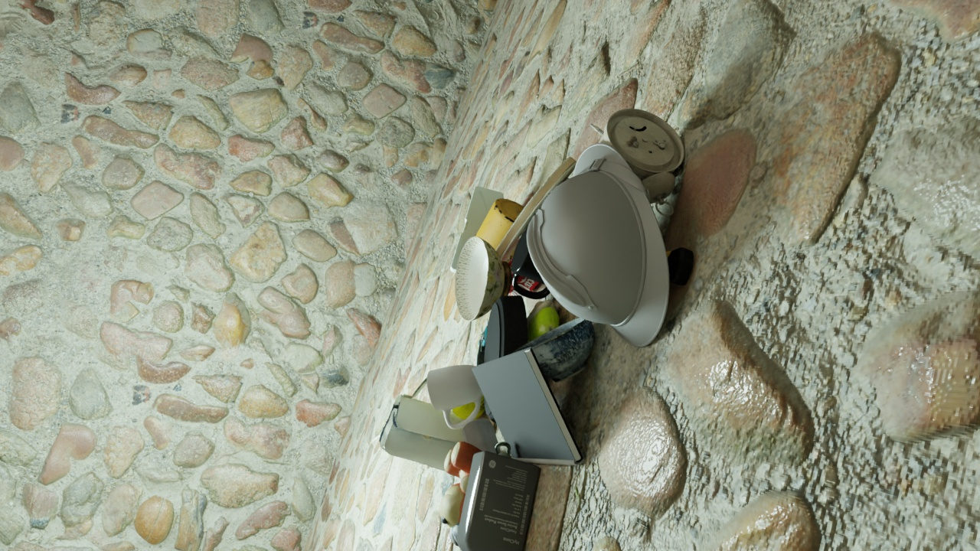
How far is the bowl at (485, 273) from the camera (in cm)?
120.3
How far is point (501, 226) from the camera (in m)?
1.311
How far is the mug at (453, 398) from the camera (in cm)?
119.4
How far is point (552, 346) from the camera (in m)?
0.887
